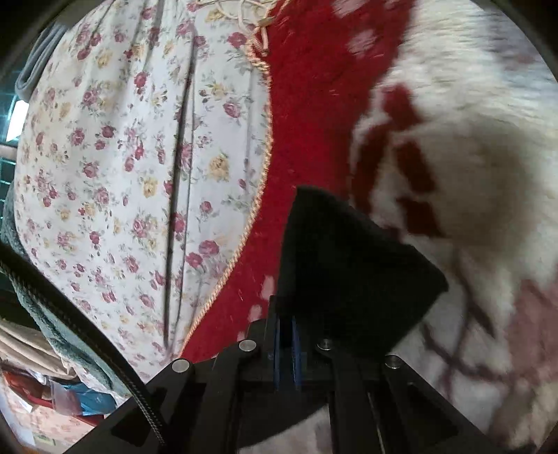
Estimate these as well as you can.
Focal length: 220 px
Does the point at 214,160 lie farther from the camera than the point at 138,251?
nope

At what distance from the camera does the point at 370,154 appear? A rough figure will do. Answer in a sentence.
It's about 105 mm away.

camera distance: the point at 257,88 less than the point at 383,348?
nope

